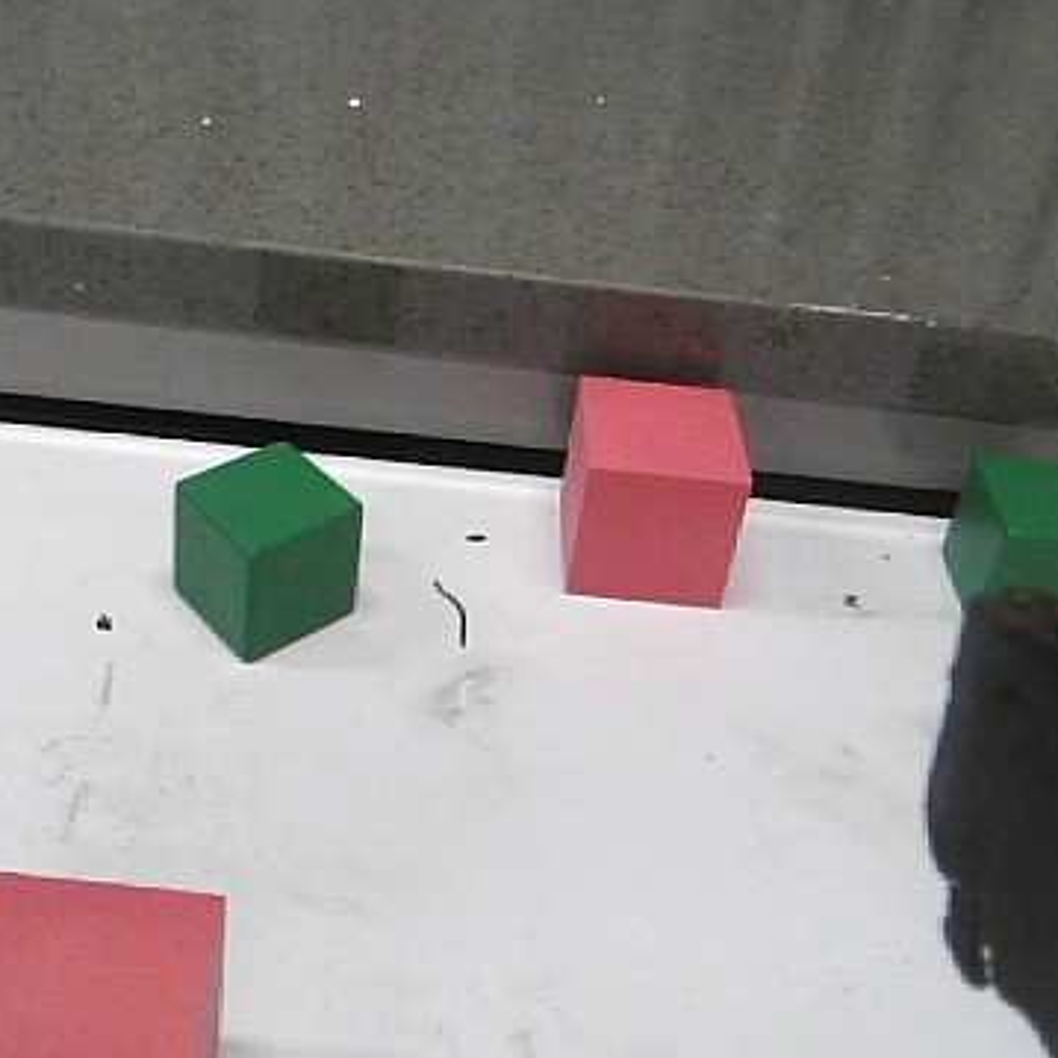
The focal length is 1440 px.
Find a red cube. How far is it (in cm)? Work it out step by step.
Location: (655, 493)
Edge pixels: (644, 600), (667, 383)
Size in pixels = √((667 - 644)² + (600 - 383)²) = 218 px
True size ≈ 8.2 cm
Distance from the camera = focal length · true size / size in pixels = 1440 · 8.2 / 218 = 54.2 cm
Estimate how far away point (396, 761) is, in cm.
46.5
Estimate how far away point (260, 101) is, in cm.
66.9
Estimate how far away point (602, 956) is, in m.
0.41
